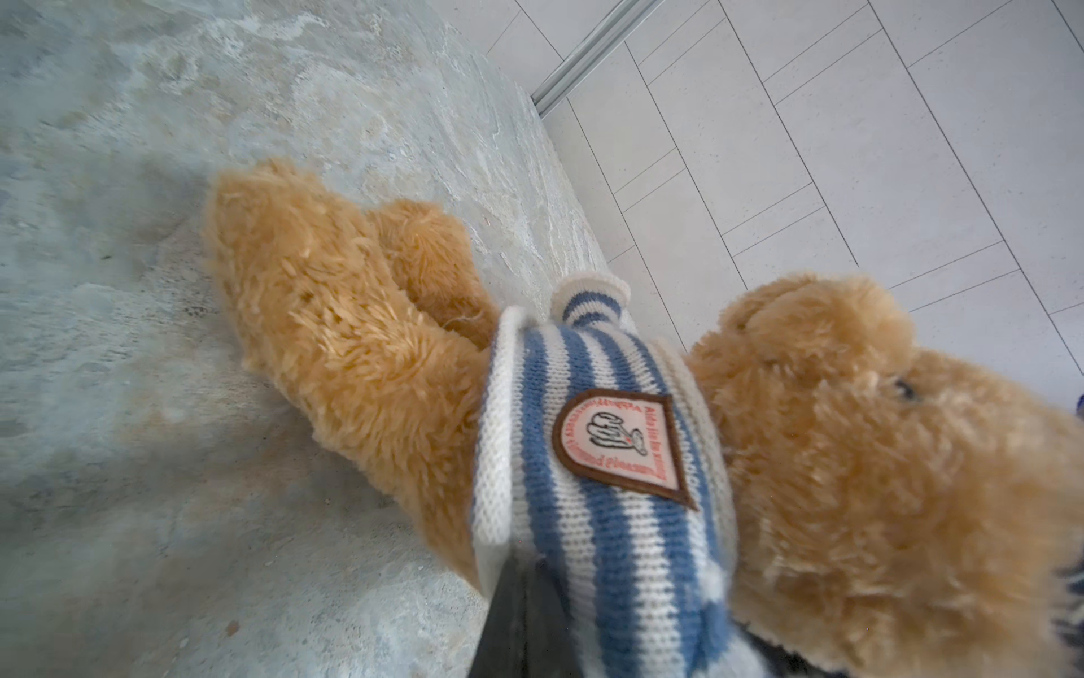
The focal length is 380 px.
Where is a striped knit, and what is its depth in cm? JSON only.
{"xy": [638, 554], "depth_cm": 7.8}
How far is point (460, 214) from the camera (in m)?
0.331
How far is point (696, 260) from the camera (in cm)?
64.5
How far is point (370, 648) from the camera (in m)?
0.151
